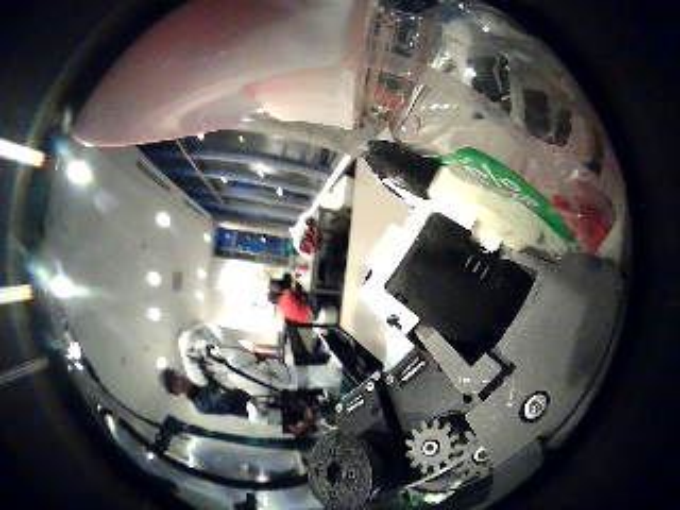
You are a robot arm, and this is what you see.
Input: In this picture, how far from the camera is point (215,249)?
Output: 5.85m
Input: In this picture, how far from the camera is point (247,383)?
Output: 0.36m
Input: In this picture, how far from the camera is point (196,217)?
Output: 4.31m
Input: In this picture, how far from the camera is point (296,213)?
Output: 5.54m
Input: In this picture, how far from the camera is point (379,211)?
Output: 0.62m
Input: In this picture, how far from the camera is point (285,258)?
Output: 6.76m
